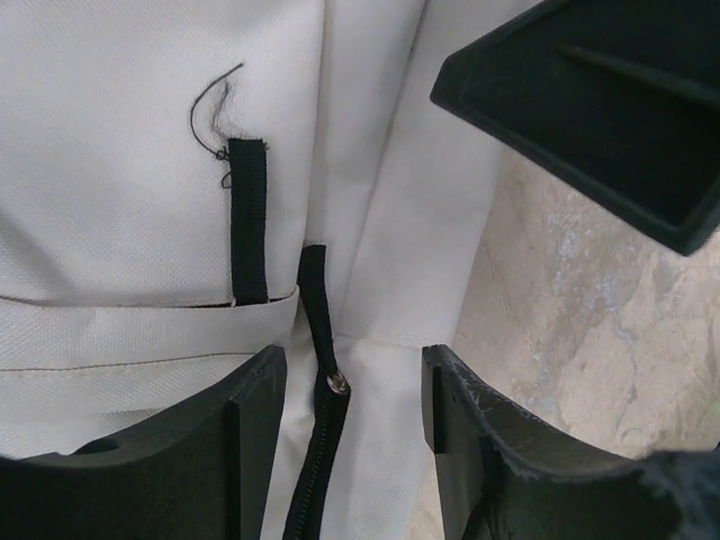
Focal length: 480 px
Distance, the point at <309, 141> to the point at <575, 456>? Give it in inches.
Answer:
around 4.7 inches
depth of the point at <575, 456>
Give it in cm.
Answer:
around 6.6 centimetres
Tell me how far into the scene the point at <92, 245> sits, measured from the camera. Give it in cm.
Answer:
around 12.9 centimetres
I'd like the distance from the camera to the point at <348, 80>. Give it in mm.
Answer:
around 156 millimetres
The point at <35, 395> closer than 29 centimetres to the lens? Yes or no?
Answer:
yes
